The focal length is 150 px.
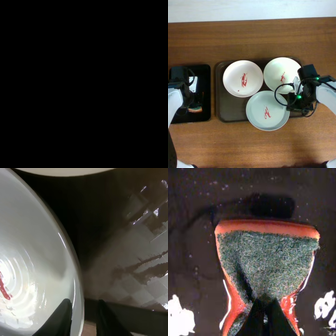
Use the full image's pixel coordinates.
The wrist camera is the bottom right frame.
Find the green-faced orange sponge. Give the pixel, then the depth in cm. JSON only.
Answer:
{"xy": [265, 262], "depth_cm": 9.0}

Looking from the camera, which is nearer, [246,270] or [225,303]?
[246,270]

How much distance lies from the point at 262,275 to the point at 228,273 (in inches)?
0.82

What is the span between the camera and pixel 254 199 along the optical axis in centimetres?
9.7

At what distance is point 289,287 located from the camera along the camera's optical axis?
0.092 m

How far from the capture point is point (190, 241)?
10.6cm

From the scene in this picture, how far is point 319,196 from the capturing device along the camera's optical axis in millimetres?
94

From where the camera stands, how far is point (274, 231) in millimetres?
89

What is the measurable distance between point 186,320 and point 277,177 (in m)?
0.125

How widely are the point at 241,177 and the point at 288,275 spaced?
0.066 m

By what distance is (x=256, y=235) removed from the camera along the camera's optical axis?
0.089 meters

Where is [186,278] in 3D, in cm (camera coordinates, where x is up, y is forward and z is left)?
(-1.9, 11.4, 4.7)

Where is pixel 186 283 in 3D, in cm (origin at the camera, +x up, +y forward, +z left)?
(-2.3, 11.5, 4.7)

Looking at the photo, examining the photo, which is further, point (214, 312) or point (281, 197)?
point (214, 312)

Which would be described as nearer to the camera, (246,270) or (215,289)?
(246,270)

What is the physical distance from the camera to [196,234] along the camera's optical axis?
0.105 metres

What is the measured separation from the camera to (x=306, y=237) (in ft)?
0.286

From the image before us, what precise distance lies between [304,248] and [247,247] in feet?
0.111
